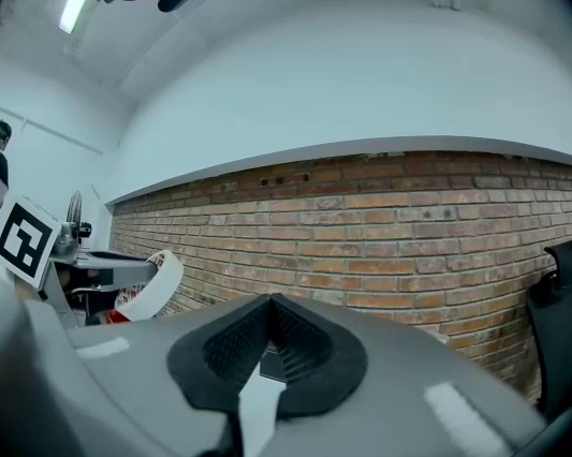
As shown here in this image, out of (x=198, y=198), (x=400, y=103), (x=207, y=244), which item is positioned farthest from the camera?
(x=198, y=198)

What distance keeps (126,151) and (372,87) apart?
2.461 meters

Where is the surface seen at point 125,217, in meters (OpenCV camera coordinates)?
(-1.765, -0.086, 1.299)

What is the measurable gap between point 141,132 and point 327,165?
78.72 inches

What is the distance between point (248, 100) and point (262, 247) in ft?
2.425

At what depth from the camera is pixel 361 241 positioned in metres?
0.571

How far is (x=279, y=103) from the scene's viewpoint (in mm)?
598

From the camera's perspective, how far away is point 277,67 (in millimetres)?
639

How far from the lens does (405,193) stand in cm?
53.3

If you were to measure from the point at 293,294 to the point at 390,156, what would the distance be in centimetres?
67.2

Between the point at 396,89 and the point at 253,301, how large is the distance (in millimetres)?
807

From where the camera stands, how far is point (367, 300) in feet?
1.763

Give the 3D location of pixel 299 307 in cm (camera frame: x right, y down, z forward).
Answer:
(0.9, 4.8, 9.5)

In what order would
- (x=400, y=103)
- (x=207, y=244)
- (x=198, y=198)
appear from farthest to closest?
(x=198, y=198)
(x=207, y=244)
(x=400, y=103)

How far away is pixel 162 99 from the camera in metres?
1.141

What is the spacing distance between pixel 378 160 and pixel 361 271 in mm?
435

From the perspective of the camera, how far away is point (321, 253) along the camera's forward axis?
0.614 m

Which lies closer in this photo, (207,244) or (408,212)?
(408,212)

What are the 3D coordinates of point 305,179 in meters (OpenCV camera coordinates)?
(0.084, -0.207, 0.669)

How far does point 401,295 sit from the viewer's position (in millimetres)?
500

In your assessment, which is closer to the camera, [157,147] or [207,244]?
[207,244]

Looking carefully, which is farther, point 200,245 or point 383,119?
point 200,245

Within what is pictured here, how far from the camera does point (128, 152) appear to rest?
1253 millimetres
